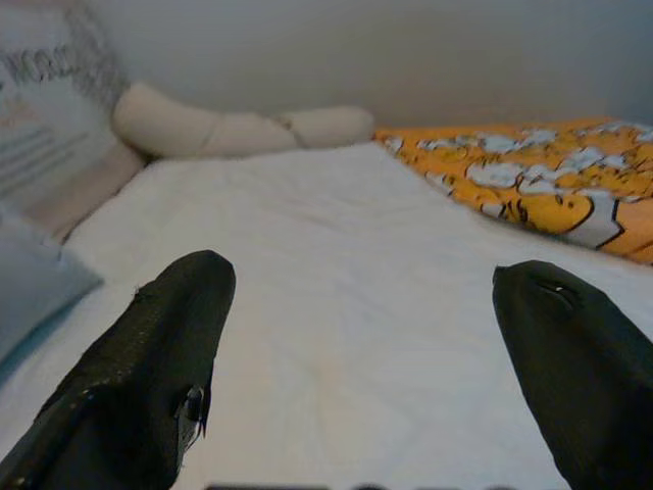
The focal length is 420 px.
distance from camera to the surface at <177, 427>, in centimeters? Digits only.
7.2
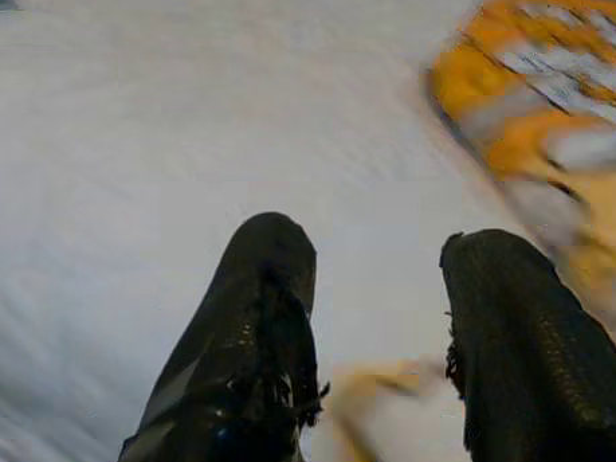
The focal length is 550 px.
distance from camera to the surface at <19, 395>, in centimeters? Digits only.
35.4
